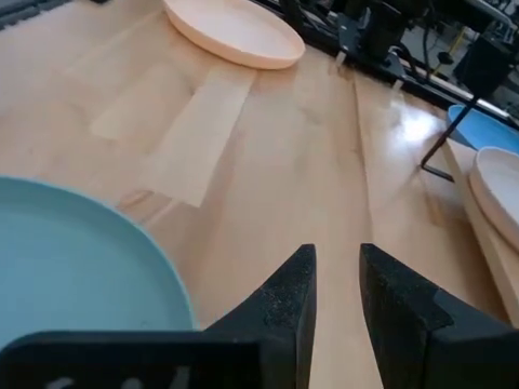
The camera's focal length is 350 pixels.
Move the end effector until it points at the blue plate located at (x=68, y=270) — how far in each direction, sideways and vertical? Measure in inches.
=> I'd say 5.1 inches left and 1.6 inches down.
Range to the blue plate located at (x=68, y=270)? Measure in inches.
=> The camera is 6.9 inches from the blue plate located at (x=68, y=270).
